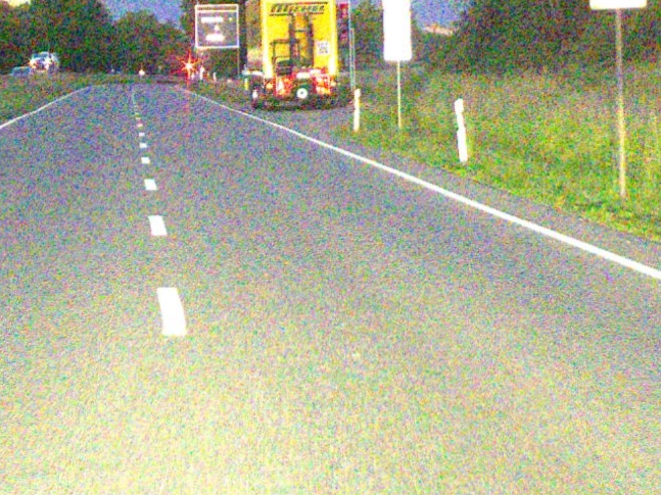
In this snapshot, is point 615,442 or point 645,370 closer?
point 615,442

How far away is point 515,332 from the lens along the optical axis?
19910mm

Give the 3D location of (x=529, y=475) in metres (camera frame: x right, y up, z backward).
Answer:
(0.75, -0.85, -13.25)

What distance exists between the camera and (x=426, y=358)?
18180 millimetres

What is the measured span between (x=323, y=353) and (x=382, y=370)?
3.33 ft

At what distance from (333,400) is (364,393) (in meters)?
0.39

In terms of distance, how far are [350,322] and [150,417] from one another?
5.56m

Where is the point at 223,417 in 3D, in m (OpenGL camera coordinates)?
(-0.46, -0.73, -15.13)

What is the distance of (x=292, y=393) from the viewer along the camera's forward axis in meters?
16.2

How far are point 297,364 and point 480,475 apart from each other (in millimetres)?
4616

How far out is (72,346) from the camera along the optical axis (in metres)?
18.6

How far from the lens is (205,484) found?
1275cm

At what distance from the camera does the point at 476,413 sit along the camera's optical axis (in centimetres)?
1542

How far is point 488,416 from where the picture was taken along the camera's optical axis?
15.1m

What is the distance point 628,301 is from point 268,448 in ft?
28.9

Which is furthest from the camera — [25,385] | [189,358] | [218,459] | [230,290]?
[230,290]

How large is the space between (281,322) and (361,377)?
11.2 feet

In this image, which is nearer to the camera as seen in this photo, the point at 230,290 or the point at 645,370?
the point at 645,370

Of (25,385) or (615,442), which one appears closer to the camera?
(615,442)

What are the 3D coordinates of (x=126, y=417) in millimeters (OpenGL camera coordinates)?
(-875, -726, -15017)

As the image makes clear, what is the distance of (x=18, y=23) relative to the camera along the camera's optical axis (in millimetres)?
76974

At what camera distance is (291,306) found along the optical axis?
21976 mm

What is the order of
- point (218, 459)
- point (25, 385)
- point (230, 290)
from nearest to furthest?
point (218, 459), point (25, 385), point (230, 290)
